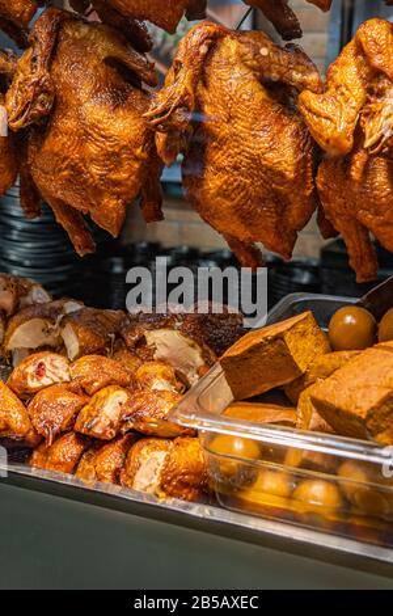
Q1. How long is the whole roasted chicken at pixel (240, 135) in reality (metres)?
A1. I'd put the whole roasted chicken at pixel (240, 135) at 0.28 m.

Q2. Could you tell me the width of the whole roasted chicken at pixel (240, 135) (metres)?
A2. Approximately 0.17 m.

Q3. Please tell me the depth of the whole roasted chicken at pixel (240, 135) as seen from the camera. I need it in metres.
A3. Somewhere near 1.39 m.

